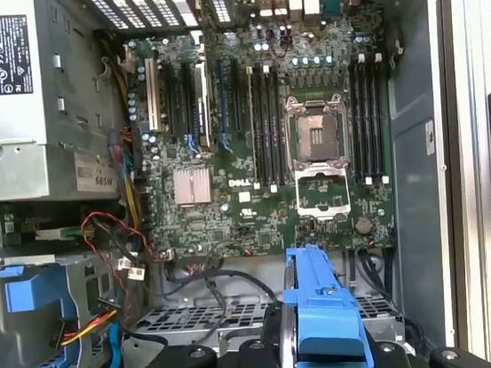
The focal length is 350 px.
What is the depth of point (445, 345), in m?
0.304
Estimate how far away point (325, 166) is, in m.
0.436
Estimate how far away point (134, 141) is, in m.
0.426
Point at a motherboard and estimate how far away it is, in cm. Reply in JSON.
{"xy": [259, 108], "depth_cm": 43.7}
